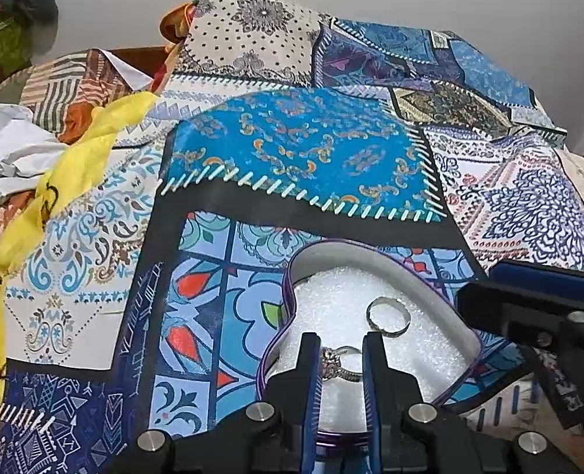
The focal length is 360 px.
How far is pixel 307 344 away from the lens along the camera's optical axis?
0.11m

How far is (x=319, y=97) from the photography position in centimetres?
38.4

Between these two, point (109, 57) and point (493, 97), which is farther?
point (109, 57)

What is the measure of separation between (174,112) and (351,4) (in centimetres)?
115.8

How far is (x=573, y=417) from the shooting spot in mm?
103

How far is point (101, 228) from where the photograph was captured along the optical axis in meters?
0.22

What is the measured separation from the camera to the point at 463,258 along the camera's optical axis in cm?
22.8

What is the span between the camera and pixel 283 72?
503mm

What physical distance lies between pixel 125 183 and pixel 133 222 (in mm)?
28

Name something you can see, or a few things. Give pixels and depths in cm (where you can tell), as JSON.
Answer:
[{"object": "stone ring", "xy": [339, 366]}, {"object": "foam-lined box", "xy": [441, 313], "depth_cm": 15.6}]

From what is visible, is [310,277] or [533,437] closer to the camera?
[533,437]

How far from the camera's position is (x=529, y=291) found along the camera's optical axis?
9.8 cm

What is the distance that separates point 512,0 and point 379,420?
1806 millimetres

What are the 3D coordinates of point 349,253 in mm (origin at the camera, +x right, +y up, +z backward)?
(29, -8, -178)

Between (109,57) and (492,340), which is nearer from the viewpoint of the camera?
(492,340)

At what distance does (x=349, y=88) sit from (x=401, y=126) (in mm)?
152

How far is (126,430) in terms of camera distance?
133 mm

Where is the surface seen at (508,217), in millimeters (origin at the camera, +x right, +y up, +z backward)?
(164, 17, -237)
